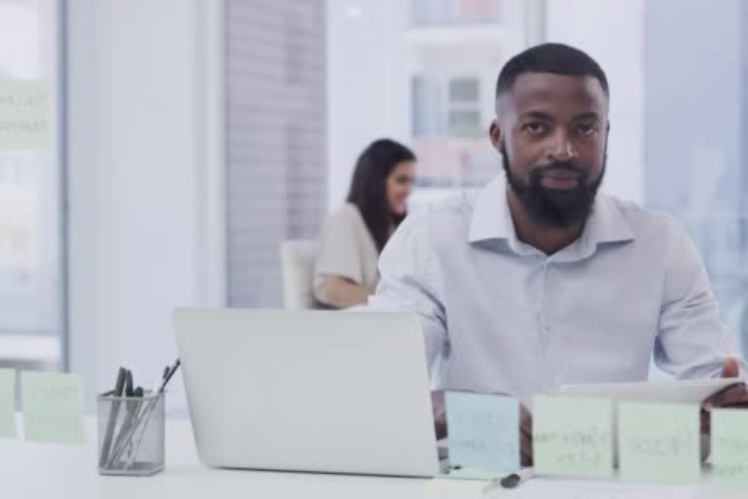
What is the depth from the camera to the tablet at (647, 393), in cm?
259.3
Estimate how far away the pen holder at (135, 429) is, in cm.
268.5
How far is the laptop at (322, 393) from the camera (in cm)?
262.9
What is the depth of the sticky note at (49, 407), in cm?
273.5
